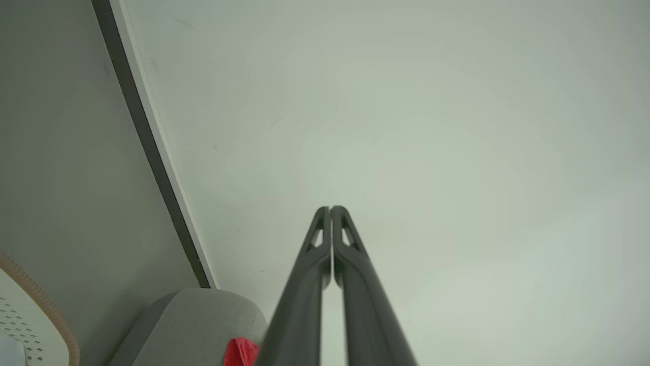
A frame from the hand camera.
Q: Of the spot at (317,98) and the spot at (534,266), which sits deeper in the scene? Tell me briefly.
A: The spot at (534,266), it's more distant.
Q: How far is the spot at (534,266) located from the spot at (113,60)? Tell me briefly.
A: It comes to 139.1 cm.
Q: Which of these two is further from the camera: the spot at (186,241), the spot at (231,149)? Tell me briefly.
A: The spot at (186,241) is further away.
Q: Does the spot at (549,13) lie beyond 32 cm of the camera?
A: yes
Q: Tell me how far into the scene the spot at (263,278) sits, measured from the camera. Tell me briefly.
A: The depth is 92.6 cm.
Q: How far away from the viewer does the spot at (113,60) sit? Tell me briefly.
A: The spot at (113,60) sits about 53.7 cm away.
